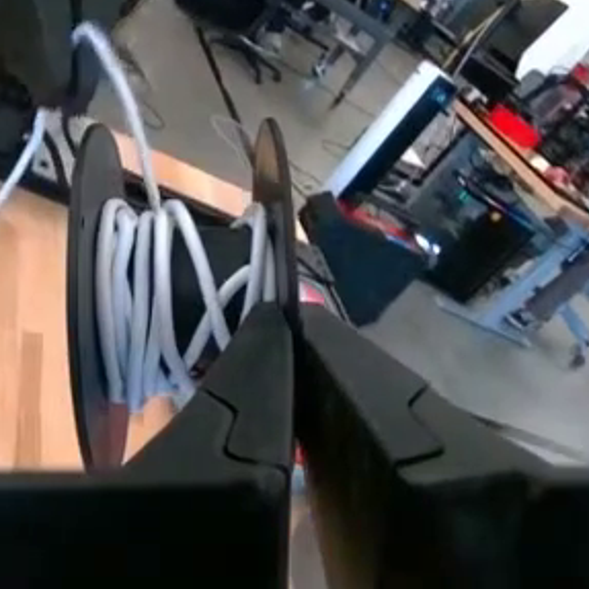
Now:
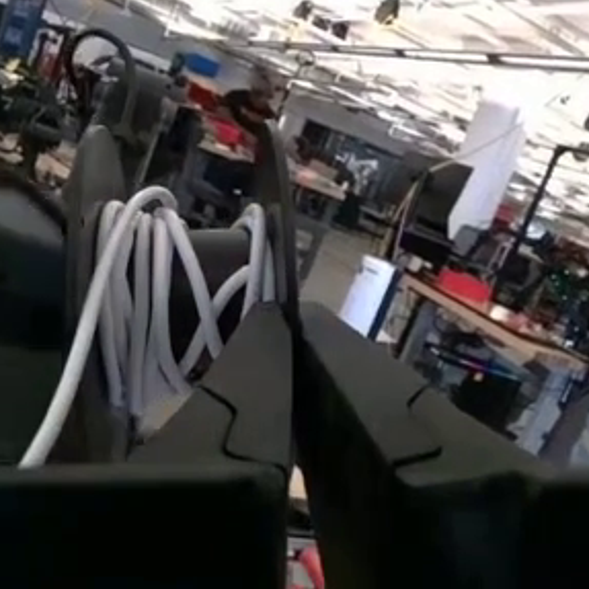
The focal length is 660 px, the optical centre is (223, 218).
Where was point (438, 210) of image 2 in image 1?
[514, 44]
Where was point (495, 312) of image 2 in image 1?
[535, 161]
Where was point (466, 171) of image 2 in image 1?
[560, 8]
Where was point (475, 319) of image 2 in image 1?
[513, 161]
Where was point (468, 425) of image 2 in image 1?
on the gripper
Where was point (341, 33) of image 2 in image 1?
out of view
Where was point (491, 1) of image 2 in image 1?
out of view
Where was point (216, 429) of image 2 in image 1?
on the gripper
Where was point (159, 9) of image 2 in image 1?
out of view
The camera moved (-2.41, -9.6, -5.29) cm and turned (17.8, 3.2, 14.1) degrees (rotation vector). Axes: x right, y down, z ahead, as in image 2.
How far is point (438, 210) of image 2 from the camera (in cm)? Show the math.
Same point in image 1: (514, 44)
Lens distortion: small
Without the rotation = (514, 44) rotated by (-17.8, -3.2, -14.1) degrees = (436, 196)
Parallax in y = 196 - 210 = -14 px
Pixels from centre = 196 - 218 = -22 px
Depth = (focal length * move down - pixels from centre * move ahead) / parallax = (660 * (-9.6) - (-22) * (-5.29)) / (-14) = (-6336 - 116.38) / (-14) = -6452.38 / (-14) = 460.9 cm
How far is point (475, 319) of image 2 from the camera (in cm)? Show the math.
Same point in image 1: (513, 161)
Lens distortion: small
Without the rotation = (513, 161) rotated by (-17.8, -3.2, -14.1) degrees = (475, 301)
Parallax in y = 301 - 319 = -18 px
Pixels from centre = 301 - 218 = 83 px
Depth = (focal length * move down - pixels from centre * move ahead) / parallax = (660 * (-9.6) - 83 * (-5.29)) / (-18) = (-6336 - (-439.07)) / (-18) = -5896.93 / (-18) = 327.6 cm
